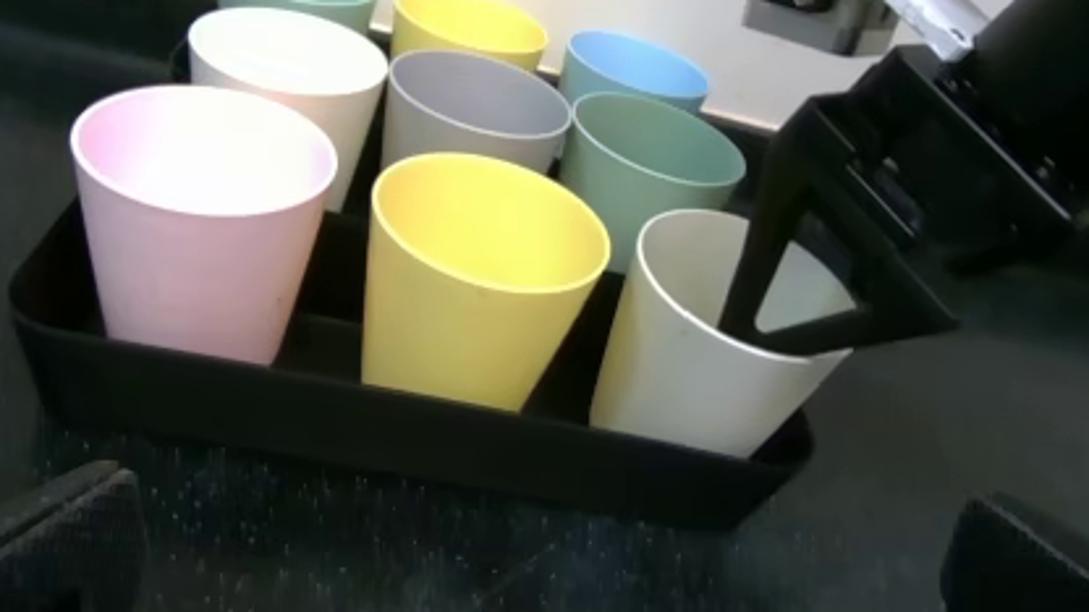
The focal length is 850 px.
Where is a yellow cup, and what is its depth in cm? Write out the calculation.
Position in the image: (493, 244)
Endpoints: (459, 397), (502, 161)
Span in the image = √((502 - 459)² + (397 - 161)²) = 240 px
True span ≈ 9.0 cm
Depth = focal length × true span / span in the image = 850 × 9.0 / 240 = 31.9 cm
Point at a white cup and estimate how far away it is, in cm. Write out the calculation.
Position in the image: (284, 56)
Endpoints: (225, 8), (365, 138)
Span in the image = √((365 - 225)² + (138 - 8)²) = 191 px
True span ≈ 8.4 cm
Depth = focal length × true span / span in the image = 850 × 8.4 / 191 = 37.4 cm
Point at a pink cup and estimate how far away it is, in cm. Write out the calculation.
Position in the image: (208, 166)
Endpoints: (168, 345), (215, 90)
Span in the image = √((215 - 168)² + (345 - 90)²) = 259 px
True span ≈ 9.1 cm
Depth = focal length × true span / span in the image = 850 × 9.1 / 259 = 29.9 cm
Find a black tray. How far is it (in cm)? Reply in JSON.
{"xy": [294, 409], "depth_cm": 28.6}
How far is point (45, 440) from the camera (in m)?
0.284
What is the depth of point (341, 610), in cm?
26.3
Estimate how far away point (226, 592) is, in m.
0.257
